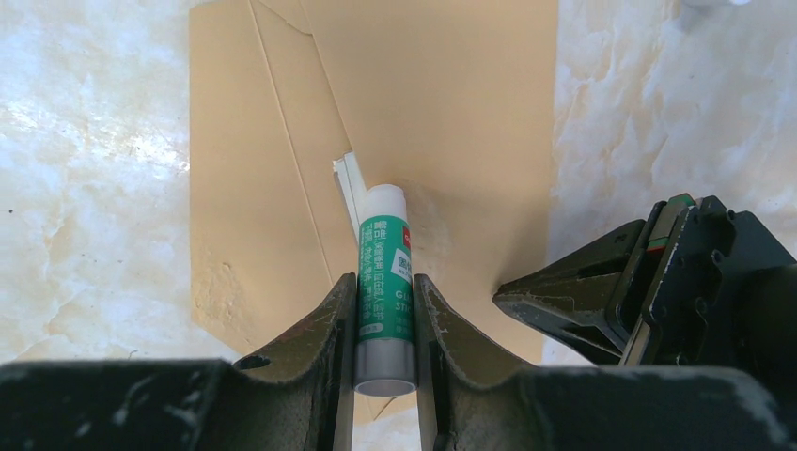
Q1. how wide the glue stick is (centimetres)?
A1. 1.7 centimetres

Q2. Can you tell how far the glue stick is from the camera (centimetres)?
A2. 11.7 centimetres

